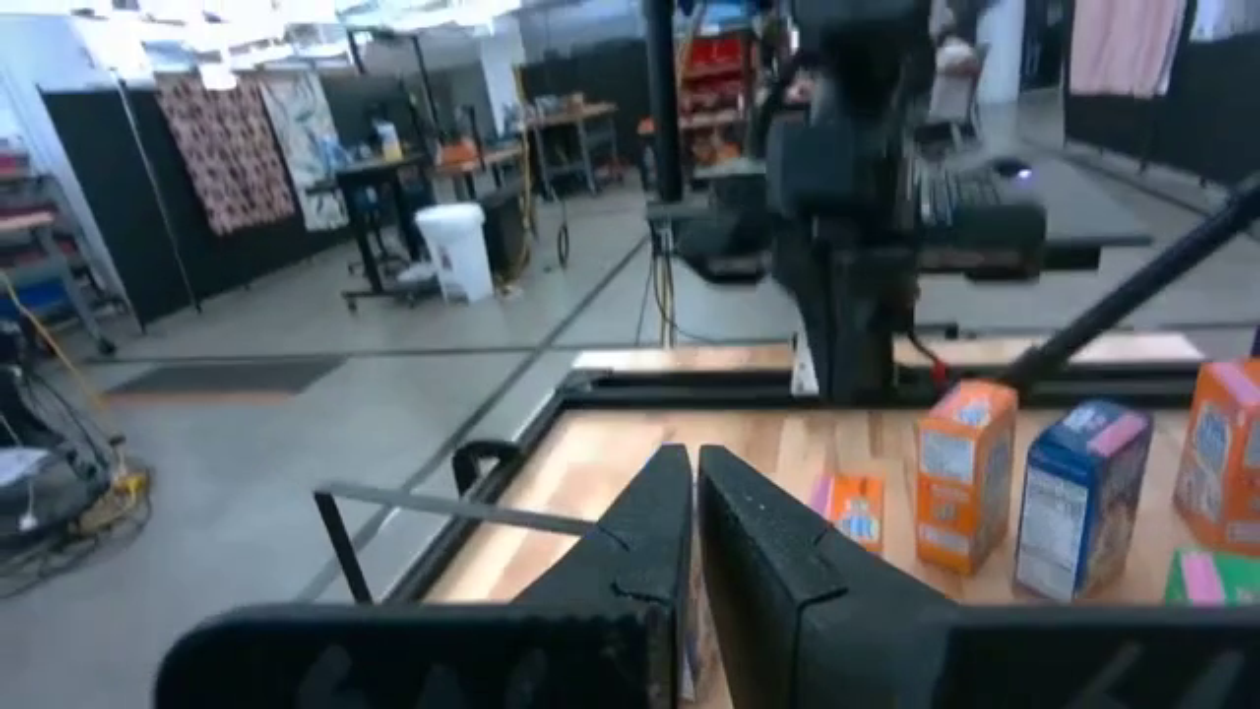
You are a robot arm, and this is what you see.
Q: Which side should I shove the green box at <1213, 580> from, right or left, so it slides out of the frame across the more distant side edge?
A: right
Q: If the gripper is at the image centre, which way, left or right, must it move in the image to get away from the blue cereal box at <1087, 453>?
A: left
